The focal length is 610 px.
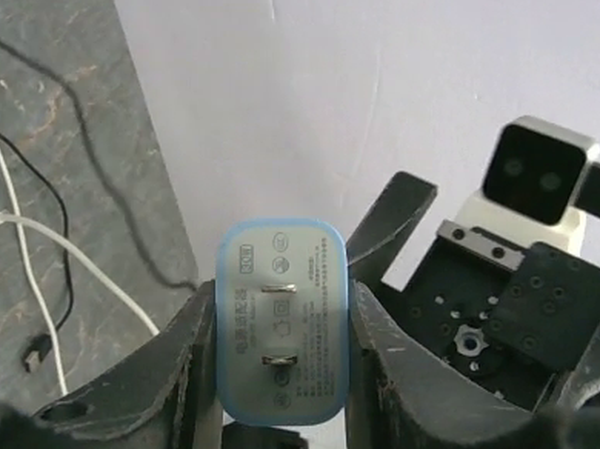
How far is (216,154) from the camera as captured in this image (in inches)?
29.57

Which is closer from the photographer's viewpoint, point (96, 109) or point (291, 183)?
point (96, 109)

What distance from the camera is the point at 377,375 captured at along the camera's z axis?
97mm

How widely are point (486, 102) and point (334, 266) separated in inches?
23.86

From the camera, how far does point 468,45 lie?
0.67m

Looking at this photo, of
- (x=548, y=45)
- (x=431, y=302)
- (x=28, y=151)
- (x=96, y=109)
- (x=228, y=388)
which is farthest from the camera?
(x=548, y=45)

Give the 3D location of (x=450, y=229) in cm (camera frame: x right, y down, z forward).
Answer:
(6.9, 0.2, 28.0)

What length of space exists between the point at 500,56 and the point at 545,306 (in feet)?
1.60

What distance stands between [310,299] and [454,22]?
612mm

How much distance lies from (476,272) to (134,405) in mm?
211

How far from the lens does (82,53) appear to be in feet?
1.96

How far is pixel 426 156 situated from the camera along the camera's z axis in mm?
706

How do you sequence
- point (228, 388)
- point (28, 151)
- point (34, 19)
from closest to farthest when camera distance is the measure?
point (228, 388)
point (28, 151)
point (34, 19)

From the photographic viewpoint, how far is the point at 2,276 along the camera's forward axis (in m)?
0.44

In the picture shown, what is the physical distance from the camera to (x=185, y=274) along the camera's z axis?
71.3cm

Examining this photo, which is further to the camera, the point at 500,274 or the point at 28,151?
the point at 28,151

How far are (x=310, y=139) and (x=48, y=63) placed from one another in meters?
0.31

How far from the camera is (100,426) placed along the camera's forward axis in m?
0.07

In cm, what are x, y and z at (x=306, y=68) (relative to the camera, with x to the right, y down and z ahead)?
(0.8, -18.3, 70.5)

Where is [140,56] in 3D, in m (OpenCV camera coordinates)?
(-0.194, -0.206, 0.730)

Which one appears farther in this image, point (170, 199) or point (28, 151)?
point (170, 199)

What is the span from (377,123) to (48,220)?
38.4 centimetres

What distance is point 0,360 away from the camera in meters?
0.42
